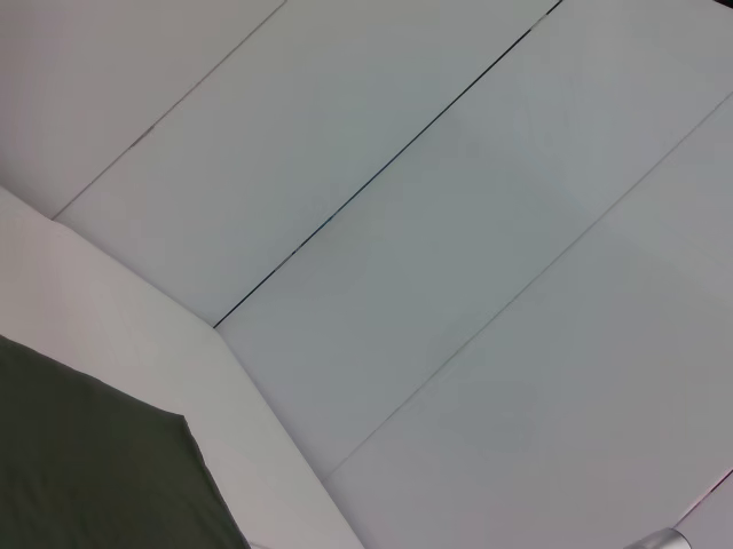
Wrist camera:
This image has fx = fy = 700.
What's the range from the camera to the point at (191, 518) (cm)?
around 62.7 centimetres
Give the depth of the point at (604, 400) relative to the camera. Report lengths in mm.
around 974 millimetres
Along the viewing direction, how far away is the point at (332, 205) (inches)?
around 51.5 inches
